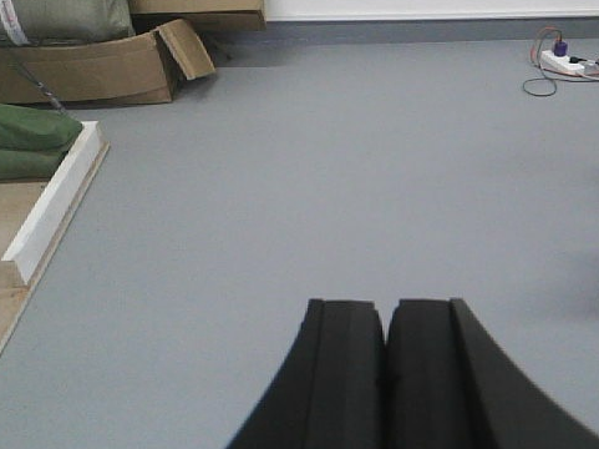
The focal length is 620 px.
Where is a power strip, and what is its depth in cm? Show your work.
Location: (558, 64)
Edges: (540, 57), (583, 70)
Apparent size = √((583 − 540)² + (70 − 57)²) = 45 px
Physical size ≈ 18.9 cm
Depth = focal length × physical size ÷ apparent size = 620 × 18.9 ÷ 45 = 260.4 cm
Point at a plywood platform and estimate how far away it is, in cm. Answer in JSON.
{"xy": [33, 232], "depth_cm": 147.0}
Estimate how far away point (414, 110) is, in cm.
223.1
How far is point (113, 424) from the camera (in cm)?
113.8
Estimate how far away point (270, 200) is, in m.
1.747
